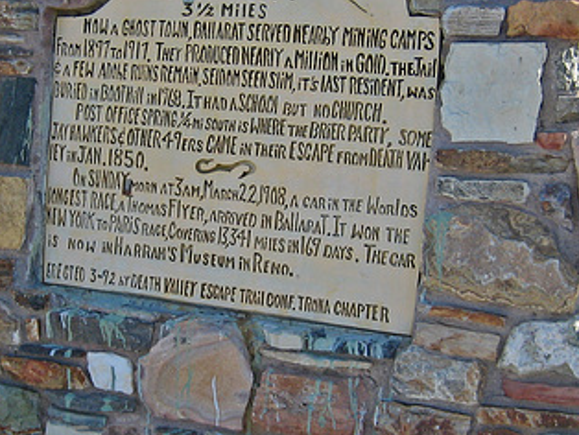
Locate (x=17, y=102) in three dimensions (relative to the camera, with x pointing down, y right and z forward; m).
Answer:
(-0.38, -0.90, 3.23)

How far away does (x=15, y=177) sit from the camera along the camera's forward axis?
10.6ft

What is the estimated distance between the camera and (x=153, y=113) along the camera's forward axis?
3.15m

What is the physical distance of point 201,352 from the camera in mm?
3072

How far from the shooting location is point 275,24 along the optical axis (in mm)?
2982

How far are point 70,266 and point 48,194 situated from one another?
252 millimetres

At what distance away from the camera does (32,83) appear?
10.6ft

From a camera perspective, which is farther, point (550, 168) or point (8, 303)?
point (8, 303)

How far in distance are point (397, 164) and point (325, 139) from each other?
0.75 feet

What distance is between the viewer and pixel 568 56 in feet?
8.96

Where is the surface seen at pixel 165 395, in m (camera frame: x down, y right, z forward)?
(0.57, -0.40, 3.12)

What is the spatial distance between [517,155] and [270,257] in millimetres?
798

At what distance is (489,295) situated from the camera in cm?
280

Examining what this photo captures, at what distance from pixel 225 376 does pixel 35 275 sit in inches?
30.0

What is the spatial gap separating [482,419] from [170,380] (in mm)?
965

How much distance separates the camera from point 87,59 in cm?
319

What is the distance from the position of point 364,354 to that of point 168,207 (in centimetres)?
78

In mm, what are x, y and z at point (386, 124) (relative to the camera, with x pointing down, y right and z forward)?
(-269, 279, 2904)

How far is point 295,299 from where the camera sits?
304cm
